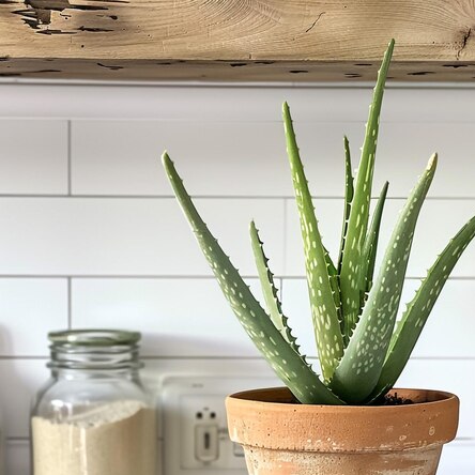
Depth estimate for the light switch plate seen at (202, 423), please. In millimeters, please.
It's 1434 mm away.
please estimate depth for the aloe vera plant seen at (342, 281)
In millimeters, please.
It's about 1229 mm away.
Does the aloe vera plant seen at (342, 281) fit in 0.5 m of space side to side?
Yep
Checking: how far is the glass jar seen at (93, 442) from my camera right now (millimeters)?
1342 mm or so.
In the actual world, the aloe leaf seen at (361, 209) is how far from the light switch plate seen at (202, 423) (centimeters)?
Approximately 31.9 cm.
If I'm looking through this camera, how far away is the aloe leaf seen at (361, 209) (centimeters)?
Close to 121.6 cm.
